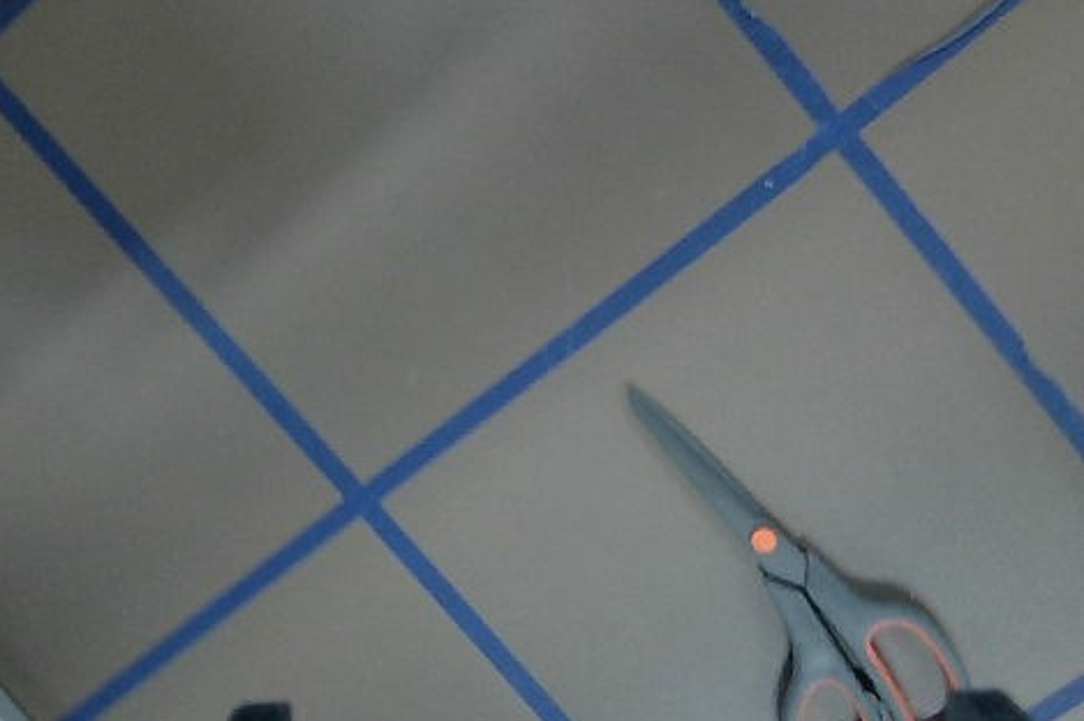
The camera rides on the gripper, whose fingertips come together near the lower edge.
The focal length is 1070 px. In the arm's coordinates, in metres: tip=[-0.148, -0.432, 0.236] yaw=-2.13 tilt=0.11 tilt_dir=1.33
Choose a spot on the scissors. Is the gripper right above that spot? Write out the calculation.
Scissors: at (870, 652)
Spot straight below the gripper: (639, 395)
Error right in the image ≈ 0.085 m
Error up in the image ≈ -0.100 m
Image right, in the arm's axes = (cos(yaw), sin(yaw)) = (cos(-2.13), sin(-2.13)) = (-0.531, -0.848)
Image up, in the arm's axes = (-sin(yaw), cos(yaw)) = (0.848, -0.531)
Move = error right * image right + error up * image up = 0.085 * (-0.531, -0.848) + (-0.100) * (0.848, -0.531) = (-0.130, -0.019) m
Goal = tip + move = (-0.148, -0.432) + (-0.130, -0.019) = (-0.278, -0.451) m
Length of the move = sqrt((-0.130)^2 + (-0.019)^2) = 0.131 m
Lined up (within 0.02 m)? 0.131 >= 0.02, so no
